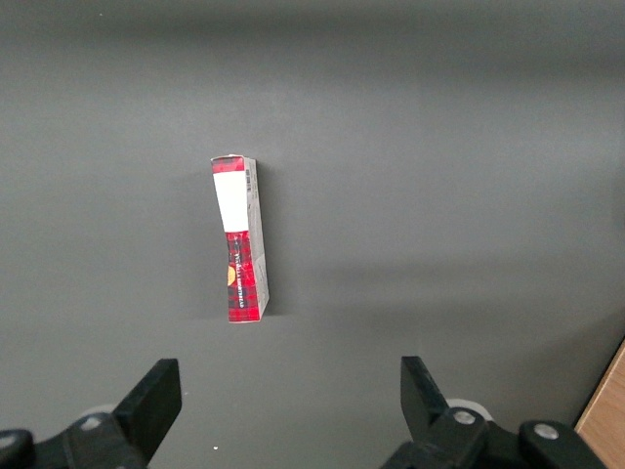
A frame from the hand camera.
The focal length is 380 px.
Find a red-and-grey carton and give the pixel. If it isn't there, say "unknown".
(240,240)

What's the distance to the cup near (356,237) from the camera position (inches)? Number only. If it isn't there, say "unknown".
unknown

